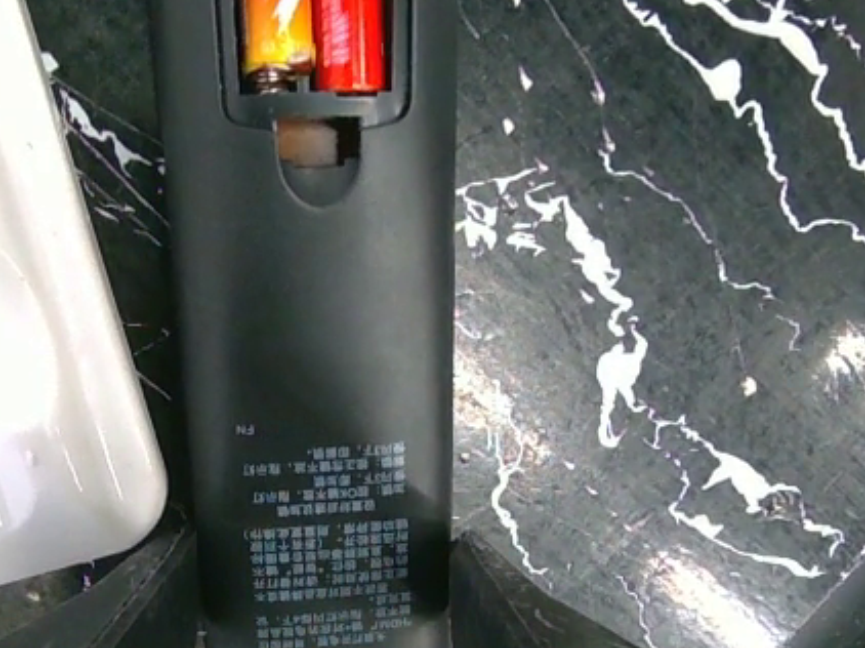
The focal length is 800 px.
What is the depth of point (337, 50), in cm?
11.6
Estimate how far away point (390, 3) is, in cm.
11.7
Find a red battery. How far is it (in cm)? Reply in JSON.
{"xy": [349, 17], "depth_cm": 11.5}
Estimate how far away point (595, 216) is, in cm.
15.0
